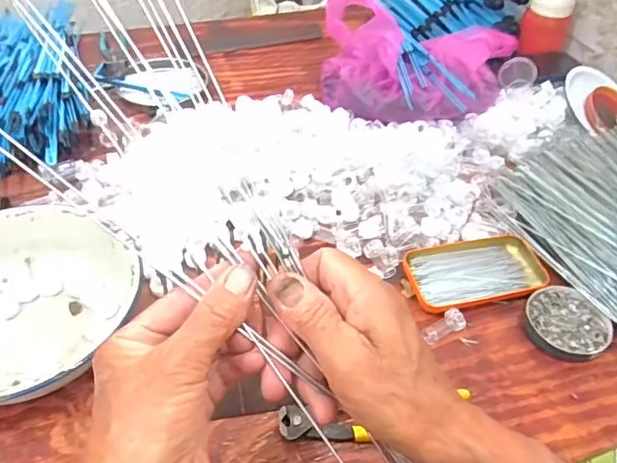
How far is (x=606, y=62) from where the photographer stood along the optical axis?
2.765 ft

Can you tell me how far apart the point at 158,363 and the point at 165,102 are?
591mm

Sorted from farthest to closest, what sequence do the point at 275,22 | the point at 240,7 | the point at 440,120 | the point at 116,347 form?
the point at 240,7 → the point at 275,22 → the point at 440,120 → the point at 116,347

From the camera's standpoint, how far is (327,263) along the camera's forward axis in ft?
0.959

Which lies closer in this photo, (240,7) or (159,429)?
(159,429)

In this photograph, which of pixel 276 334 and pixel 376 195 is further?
pixel 376 195

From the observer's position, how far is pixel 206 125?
0.726m

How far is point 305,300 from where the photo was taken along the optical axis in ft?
0.929

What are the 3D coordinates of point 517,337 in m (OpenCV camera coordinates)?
(0.209, 0.106, 0.522)

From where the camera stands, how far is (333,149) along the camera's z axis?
2.226 ft

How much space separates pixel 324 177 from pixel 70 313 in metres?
0.317

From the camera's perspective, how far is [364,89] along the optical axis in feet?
2.402

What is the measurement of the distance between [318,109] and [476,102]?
22.1cm

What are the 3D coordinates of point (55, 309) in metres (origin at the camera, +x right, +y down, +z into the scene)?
(-0.248, 0.077, 0.528)

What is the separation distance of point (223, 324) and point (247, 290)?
0.079ft

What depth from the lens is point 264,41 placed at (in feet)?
3.102

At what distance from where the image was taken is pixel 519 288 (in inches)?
22.07

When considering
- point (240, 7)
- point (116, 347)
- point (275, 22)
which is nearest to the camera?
point (116, 347)

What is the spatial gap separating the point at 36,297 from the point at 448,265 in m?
0.425

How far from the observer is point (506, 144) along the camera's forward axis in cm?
71.1

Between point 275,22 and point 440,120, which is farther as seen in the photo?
point 275,22

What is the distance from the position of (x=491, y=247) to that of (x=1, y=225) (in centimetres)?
51.4

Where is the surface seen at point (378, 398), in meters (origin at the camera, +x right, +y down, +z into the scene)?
(0.033, 0.080, 0.250)
